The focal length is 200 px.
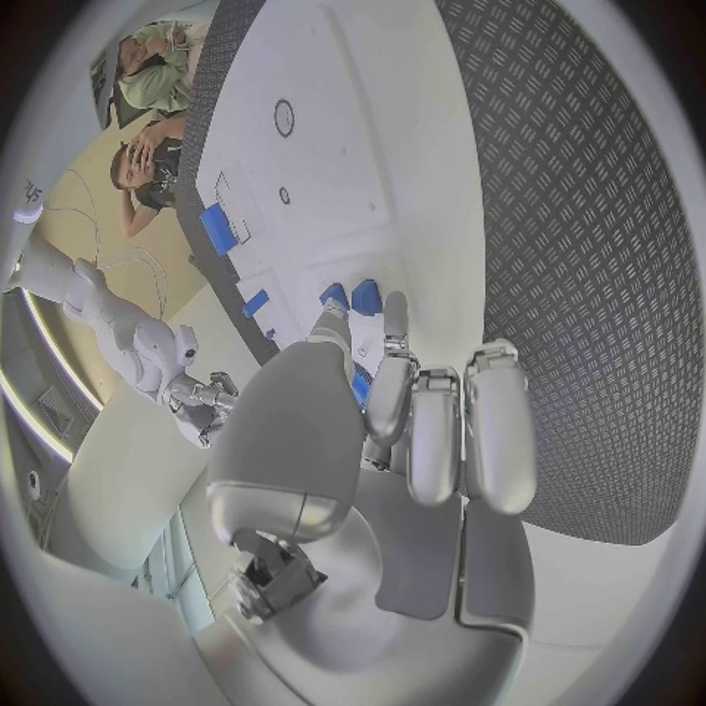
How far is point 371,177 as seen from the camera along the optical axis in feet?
0.301

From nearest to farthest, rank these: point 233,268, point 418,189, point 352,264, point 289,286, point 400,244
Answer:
point 418,189 < point 400,244 < point 352,264 < point 289,286 < point 233,268

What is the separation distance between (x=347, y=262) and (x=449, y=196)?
0.081m

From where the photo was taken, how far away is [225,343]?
1.298m

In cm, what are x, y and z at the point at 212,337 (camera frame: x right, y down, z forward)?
(-105.3, -10.6, 123.6)

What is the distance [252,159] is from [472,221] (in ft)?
0.599

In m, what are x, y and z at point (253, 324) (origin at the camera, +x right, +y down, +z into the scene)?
(-0.249, -0.060, 0.443)

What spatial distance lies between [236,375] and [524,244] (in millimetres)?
1613

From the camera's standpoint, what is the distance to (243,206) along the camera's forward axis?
162 millimetres

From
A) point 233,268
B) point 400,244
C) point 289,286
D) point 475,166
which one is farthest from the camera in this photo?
point 233,268

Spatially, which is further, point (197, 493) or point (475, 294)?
point (197, 493)

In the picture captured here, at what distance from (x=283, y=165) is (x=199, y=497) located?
1835 millimetres

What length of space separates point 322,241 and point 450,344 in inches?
4.46

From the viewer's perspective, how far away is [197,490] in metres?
1.167

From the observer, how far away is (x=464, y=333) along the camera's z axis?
121 millimetres

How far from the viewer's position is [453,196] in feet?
0.260

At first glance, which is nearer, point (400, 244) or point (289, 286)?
point (400, 244)

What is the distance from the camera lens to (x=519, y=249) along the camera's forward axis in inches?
3.04

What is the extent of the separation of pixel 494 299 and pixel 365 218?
0.087 meters

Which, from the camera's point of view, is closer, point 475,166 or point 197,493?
point 475,166

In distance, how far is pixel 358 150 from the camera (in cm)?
8.6

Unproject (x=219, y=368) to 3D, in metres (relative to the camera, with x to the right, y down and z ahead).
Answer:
(-0.997, 0.074, 1.256)

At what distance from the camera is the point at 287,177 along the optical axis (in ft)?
0.403
